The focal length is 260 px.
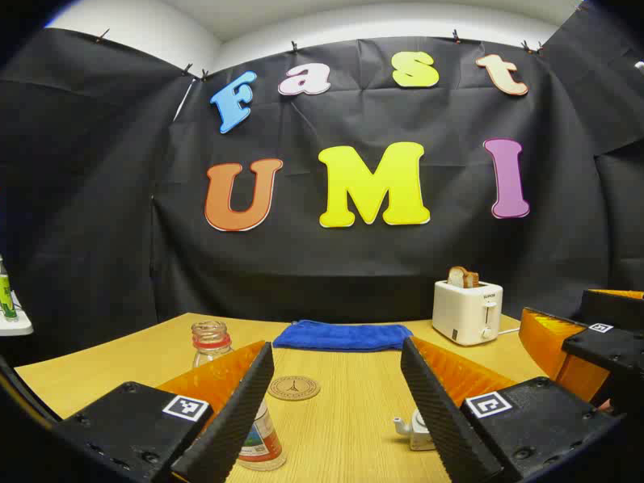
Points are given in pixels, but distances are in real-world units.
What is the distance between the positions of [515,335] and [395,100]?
85.8 centimetres

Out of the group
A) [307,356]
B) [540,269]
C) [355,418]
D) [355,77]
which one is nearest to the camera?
[355,418]

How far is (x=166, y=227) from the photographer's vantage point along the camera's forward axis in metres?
0.777

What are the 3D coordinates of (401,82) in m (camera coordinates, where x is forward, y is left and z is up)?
(0.705, -0.262, 0.625)

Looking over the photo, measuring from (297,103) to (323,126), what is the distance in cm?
17.1

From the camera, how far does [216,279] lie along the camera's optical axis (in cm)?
75.0

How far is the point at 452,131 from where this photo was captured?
0.674 m

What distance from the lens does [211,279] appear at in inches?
29.64

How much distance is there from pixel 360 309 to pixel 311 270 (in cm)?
18.5

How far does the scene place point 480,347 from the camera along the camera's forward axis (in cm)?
42.4

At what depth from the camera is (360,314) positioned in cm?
69.2

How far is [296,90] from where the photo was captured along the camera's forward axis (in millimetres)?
799

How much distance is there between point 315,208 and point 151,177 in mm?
624

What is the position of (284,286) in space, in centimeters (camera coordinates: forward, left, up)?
(71.6, 10.9, -14.4)

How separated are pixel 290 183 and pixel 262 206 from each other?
114mm

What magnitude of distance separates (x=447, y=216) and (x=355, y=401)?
581mm

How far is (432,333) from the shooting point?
558 mm

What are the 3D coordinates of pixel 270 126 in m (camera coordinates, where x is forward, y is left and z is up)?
(0.807, 0.187, 0.452)

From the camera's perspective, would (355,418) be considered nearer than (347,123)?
Yes

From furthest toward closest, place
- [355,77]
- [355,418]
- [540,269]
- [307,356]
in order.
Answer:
[355,77]
[540,269]
[307,356]
[355,418]

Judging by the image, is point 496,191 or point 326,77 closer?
point 496,191

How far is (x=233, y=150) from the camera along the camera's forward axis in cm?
81.1

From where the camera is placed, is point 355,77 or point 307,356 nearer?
point 307,356
